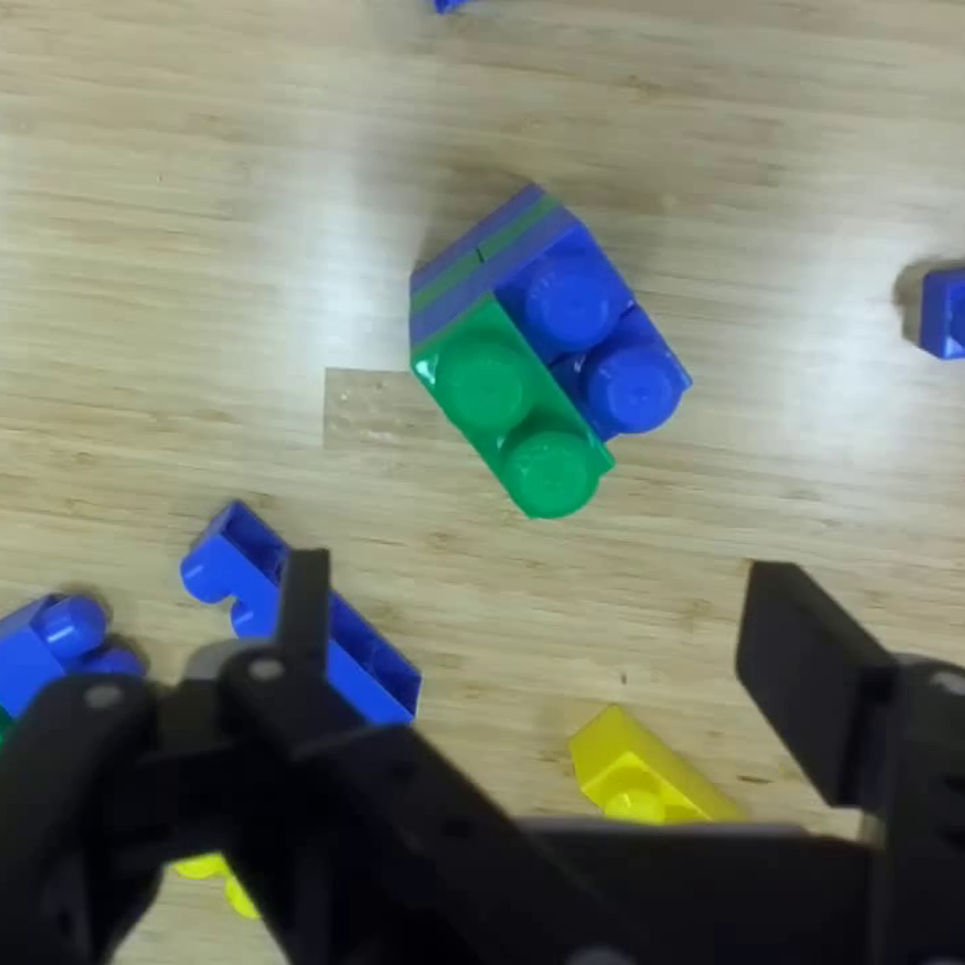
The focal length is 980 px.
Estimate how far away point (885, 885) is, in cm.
7.9
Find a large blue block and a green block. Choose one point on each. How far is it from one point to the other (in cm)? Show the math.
Large blue block: at (40, 645), depth ≈ 44.9 cm
Green block: at (481, 373), depth ≈ 27.5 cm
Gap in the image plane ≈ 20.9 cm
Depth gap = 44.9 − 27.5 = 17.4 cm
Total distance = √(gap in the image plane² + depth gap²) = √(20.9² + 17.4²) = 27.2 cm
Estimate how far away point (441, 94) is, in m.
0.38
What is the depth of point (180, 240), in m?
0.41
